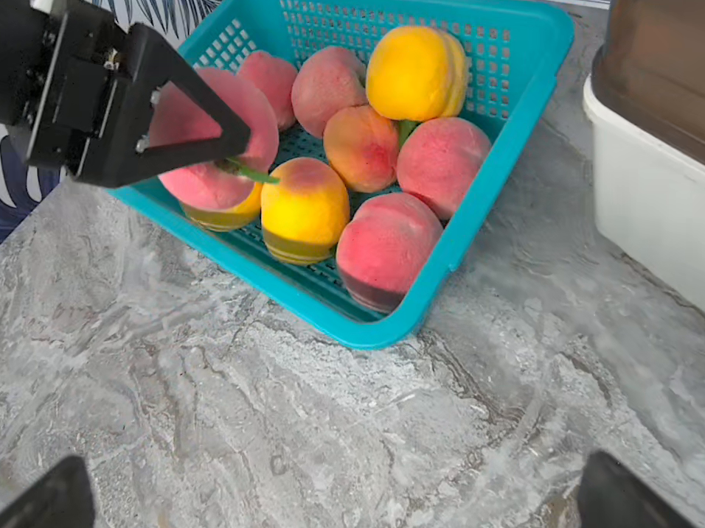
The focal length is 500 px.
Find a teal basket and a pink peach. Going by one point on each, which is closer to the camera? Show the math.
Teal basket: at (285, 16), depth ≈ 52.6 cm
Pink peach: at (330, 90), depth ≈ 44.0 cm
Comparison: 44.0 < 52.6
Answer: pink peach
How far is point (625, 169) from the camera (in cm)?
26.9
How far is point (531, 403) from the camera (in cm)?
31.5
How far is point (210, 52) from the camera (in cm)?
51.4
